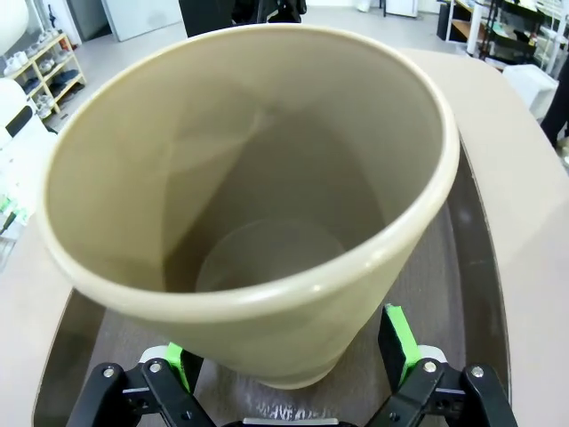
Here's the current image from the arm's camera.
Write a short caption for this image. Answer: A robot gripper's view of a beige, cup-shaped container on a dark tray.
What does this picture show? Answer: A large, empty beige container stands on a dark tray on a pale table, with black gripper fingers with green pads at the bottom of the view and a room with shelves behind.
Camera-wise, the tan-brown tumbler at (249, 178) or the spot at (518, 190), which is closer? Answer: tan-brown tumbler at (249, 178)
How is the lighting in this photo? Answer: The scene is brightly lit, with the background looking washed out and soft shadows falling inside the container.
